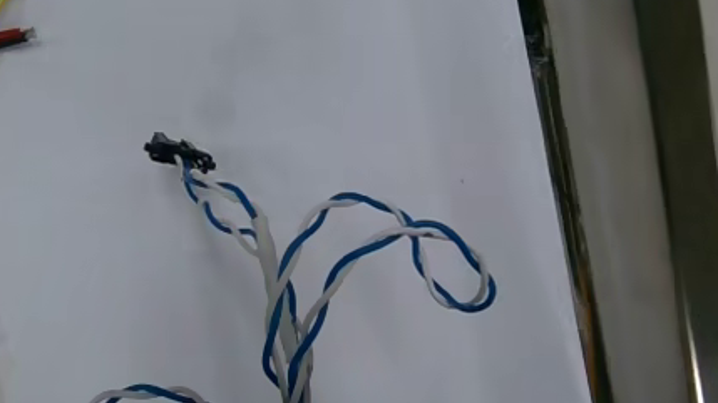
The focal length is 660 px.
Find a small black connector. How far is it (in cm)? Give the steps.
Position in the image: (161, 147)
Edge pixels: (147, 143), (214, 164)
Size in pixels = sqrt((214 - 147)**2 + (164 - 143)**2) = 70 px
Actual size ~ 1.7 cm
Distance from the camera = focal length * actual size / size in pixels = 660 * 1.7 / 70 = 16.0 cm
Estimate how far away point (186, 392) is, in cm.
17.0
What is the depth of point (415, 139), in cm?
15.6
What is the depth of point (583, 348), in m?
0.163
